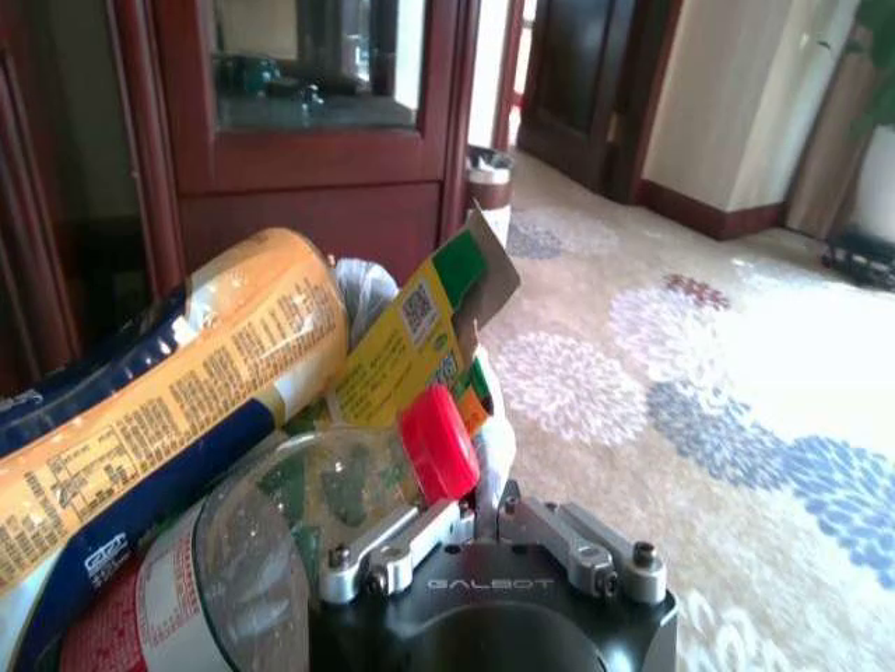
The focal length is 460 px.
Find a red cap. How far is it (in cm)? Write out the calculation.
Pixel: (434, 433)
Edge pixels: (408, 457), (466, 433)
Size in the image = sqrt((466 - 408)^2 + (457 - 433)^2) = 63 px
True size: about 2.2 cm
Depth = focal length * true size / size in the image = 460 * 2.2 / 63 = 16.1 cm
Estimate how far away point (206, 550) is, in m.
0.155
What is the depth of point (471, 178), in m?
1.107
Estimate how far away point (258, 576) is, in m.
0.155
